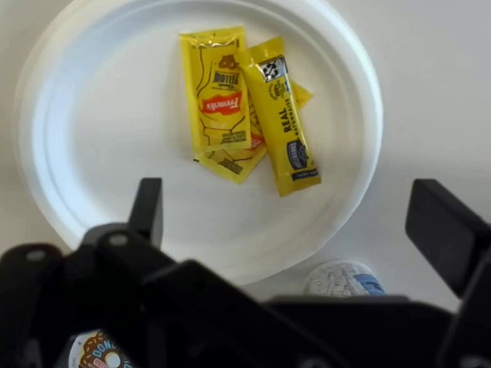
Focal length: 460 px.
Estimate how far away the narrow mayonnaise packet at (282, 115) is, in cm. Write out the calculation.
True size ~ 2.5 cm
Opposite edges: (259, 122), (298, 112)
Apparent size = sqrt((298 - 259)**2 + (122 - 112)**2) = 40 px
Distance = focal length * true size / apparent size = 460 * 2.5 / 40 = 28.8 cm
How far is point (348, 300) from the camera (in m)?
0.097
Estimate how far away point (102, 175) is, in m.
0.312
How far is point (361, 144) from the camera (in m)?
0.284
